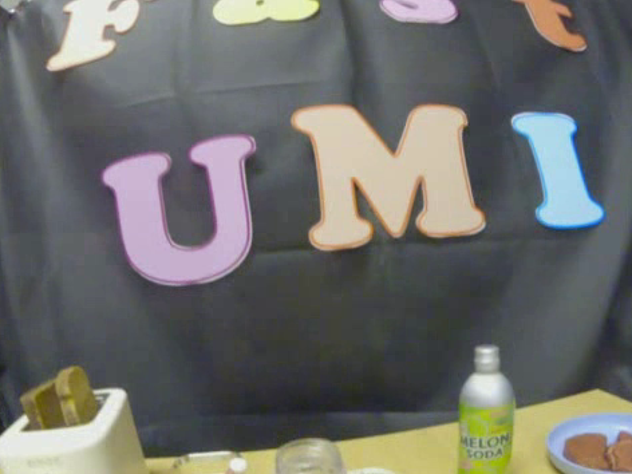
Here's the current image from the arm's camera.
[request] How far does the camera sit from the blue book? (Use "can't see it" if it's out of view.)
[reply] can't see it
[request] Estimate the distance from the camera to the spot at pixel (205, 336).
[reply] 73.4 cm
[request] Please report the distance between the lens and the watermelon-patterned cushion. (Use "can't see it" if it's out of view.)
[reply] can't see it
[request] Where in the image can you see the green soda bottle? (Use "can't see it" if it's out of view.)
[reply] (486, 426)
